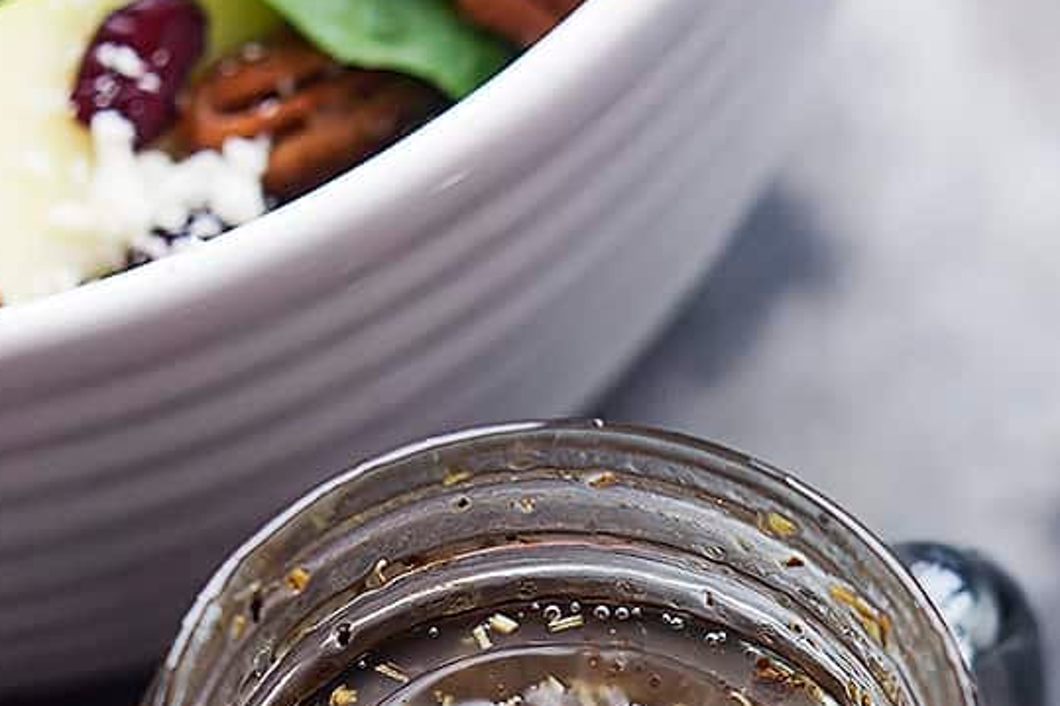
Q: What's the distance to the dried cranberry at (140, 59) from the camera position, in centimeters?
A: 42.1 centimeters.
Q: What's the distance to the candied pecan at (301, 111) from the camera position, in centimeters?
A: 42.7 centimeters.
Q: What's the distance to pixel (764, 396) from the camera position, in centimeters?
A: 49.2 centimeters.
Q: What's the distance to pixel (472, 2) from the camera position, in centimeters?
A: 42.4 centimeters.
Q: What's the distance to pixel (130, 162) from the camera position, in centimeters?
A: 41.8 centimeters.
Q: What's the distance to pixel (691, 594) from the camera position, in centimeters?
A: 38.9 centimeters.
